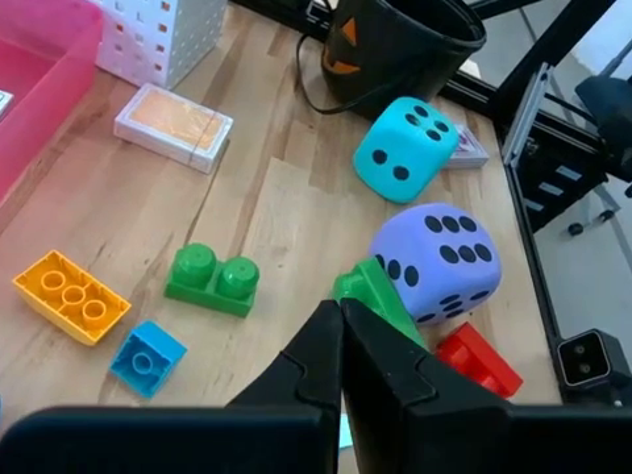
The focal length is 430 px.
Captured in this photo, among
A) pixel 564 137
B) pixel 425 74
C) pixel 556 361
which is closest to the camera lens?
pixel 556 361

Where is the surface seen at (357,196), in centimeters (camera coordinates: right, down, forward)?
(4.3, -4.2, 45.1)

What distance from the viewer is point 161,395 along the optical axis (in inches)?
10.47

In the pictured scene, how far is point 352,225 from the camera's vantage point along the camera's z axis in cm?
42.4

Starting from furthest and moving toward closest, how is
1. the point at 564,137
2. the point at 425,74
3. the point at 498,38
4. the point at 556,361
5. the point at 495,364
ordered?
the point at 498,38
the point at 564,137
the point at 425,74
the point at 556,361
the point at 495,364

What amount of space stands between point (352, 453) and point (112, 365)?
16.9 centimetres

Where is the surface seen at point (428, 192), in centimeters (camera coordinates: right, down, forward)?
(13.2, -5.2, 50.6)

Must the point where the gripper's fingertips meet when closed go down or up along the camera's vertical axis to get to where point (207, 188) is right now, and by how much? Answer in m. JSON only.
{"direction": "up", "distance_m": 0.063}

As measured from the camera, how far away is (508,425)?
3.6cm

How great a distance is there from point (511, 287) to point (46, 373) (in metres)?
0.429

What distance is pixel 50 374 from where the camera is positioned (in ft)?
0.814

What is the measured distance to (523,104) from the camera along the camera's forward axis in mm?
636

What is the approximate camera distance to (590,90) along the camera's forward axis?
215.5cm

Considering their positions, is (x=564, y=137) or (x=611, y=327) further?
(x=611, y=327)

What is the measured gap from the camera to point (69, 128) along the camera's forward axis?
14.16 inches

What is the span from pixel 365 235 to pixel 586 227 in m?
2.421

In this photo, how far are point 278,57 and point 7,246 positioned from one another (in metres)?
0.399

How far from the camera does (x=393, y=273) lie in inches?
14.02

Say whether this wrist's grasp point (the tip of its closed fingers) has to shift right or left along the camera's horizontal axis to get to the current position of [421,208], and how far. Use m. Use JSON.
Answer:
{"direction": "right", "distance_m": 0.080}

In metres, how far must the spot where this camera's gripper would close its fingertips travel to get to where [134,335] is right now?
0.183

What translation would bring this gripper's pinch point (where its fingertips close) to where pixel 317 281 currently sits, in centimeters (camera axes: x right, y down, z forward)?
(-0.5, 1.8, 25.7)

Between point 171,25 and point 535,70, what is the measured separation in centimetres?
52.5

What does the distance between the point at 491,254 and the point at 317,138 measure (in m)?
0.231

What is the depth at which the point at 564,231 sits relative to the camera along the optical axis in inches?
89.10

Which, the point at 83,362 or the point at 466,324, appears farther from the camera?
the point at 466,324

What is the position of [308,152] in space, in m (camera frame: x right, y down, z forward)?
(-0.008, -0.092, 0.465)

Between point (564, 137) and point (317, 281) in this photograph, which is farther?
point (564, 137)
